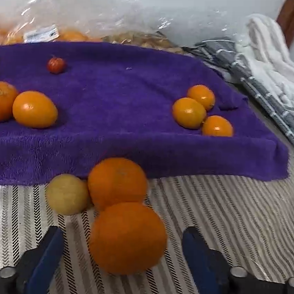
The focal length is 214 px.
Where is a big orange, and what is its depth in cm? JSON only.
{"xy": [127, 238], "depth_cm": 9.7}
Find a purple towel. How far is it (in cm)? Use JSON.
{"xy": [92, 149], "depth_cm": 13.6}
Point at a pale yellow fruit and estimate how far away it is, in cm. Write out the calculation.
Position in the image: (67, 194)
Edge pixels: (62, 174), (72, 215)
Size in the image = √((72 - 62)² + (215 - 174)²) = 42 px
Actual size ≈ 2.6 cm
Depth = focal length · actual size / size in the image = 214 · 2.6 / 42 = 13.2 cm
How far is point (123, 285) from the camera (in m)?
0.115
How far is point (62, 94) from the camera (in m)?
0.212
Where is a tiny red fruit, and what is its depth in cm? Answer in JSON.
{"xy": [56, 64], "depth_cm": 23.1}
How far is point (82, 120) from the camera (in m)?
0.191
